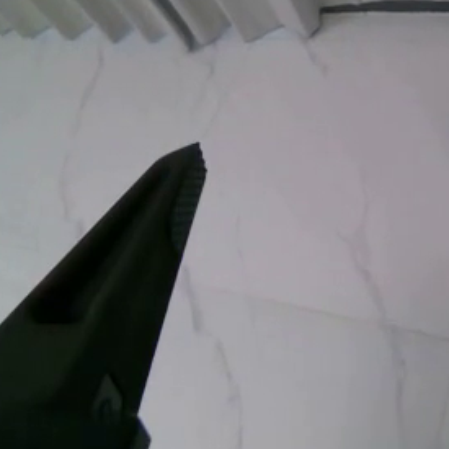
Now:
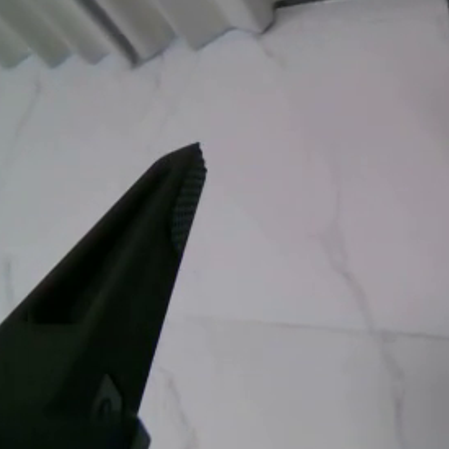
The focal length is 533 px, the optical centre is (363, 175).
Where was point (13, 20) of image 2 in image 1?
[85, 0]
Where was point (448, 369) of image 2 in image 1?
[440, 363]
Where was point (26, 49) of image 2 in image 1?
[89, 21]
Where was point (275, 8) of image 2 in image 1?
[321, 13]
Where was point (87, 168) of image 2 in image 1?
[148, 147]
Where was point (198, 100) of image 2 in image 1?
[247, 95]
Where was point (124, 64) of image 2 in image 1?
[182, 47]
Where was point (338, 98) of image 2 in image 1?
[372, 113]
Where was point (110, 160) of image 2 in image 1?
[168, 142]
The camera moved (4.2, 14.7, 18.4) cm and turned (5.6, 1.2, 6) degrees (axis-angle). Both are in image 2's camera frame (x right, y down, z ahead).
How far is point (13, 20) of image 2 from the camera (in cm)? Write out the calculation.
In image 1: (85, 0)
Lens distortion: too large to triangulate
Depth by eye ≈ 149.2 cm
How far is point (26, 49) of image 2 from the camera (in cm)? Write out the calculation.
In image 1: (89, 21)
Lens distortion: small
Without the rotation = (89, 21) rotated by (-5.6, -1.2, -6) degrees = (69, 104)
Disparity in y = 104 - 49 = 55 px
Pixels from centre = 104 - 175 = -71 px
Depth = (focal length × move down - pixels from centre × move ahead) / disparity = (533 × 14.7 - (-71) × 18.4) / 55 = (7835.1 - (-1306.4)) / 55 = 9141.5 / 55 = 166.2 cm
